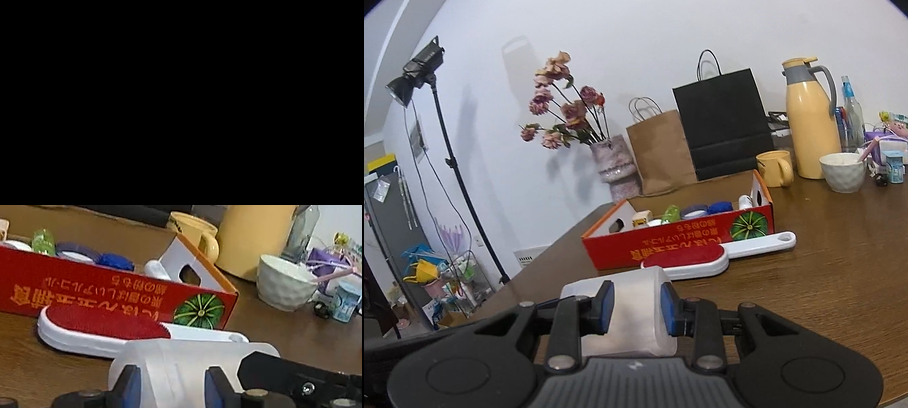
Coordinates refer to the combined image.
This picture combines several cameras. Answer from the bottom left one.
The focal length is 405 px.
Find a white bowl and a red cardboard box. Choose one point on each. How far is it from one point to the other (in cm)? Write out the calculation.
White bowl: pixel (287, 284), depth ≈ 66.0 cm
Red cardboard box: pixel (81, 289), depth ≈ 39.0 cm
Difference in the image plane ≈ 27.9 cm
Depth difference = 66.0 − 39.0 = 27.0 cm
Total distance = √(difference in the image plane² + depth difference²) = √(27.9² + 27.0²) = 38.8 cm
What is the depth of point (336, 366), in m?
0.54
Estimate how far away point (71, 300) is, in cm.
39.3
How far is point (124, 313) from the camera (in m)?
0.41
